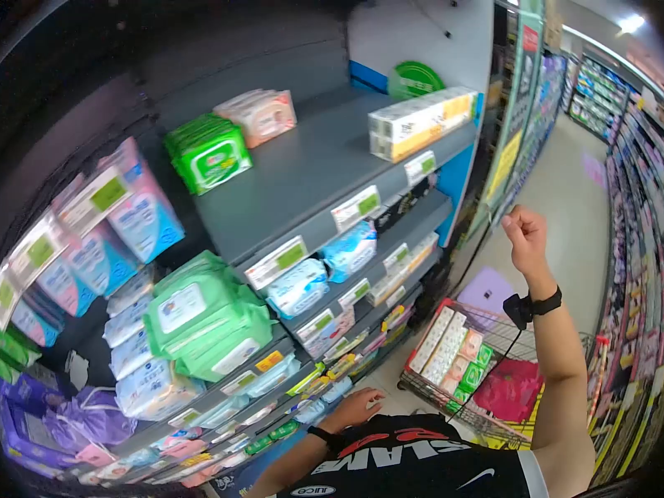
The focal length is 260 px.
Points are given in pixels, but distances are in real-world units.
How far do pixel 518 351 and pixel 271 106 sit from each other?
1288 mm

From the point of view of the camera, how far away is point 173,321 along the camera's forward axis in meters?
0.347

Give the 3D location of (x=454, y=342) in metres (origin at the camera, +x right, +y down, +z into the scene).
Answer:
(0.486, 0.375, 0.883)

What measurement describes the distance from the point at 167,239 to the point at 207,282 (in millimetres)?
99

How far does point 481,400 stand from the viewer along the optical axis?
810 mm

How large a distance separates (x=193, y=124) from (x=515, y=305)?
2.318 ft

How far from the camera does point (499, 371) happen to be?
2.831 feet

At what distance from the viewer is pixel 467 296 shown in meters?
1.199

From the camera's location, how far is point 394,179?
0.378 m

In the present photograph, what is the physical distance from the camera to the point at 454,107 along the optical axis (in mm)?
384

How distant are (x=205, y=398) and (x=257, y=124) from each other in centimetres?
55.1

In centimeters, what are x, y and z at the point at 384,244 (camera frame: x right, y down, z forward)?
(12.3, -1.1, 59.3)

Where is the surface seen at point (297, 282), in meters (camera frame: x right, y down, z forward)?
(-0.062, 0.062, 0.459)

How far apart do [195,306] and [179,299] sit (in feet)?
0.128

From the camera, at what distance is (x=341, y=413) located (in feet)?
1.656

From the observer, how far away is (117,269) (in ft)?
0.939

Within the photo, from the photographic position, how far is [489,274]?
1.263 meters
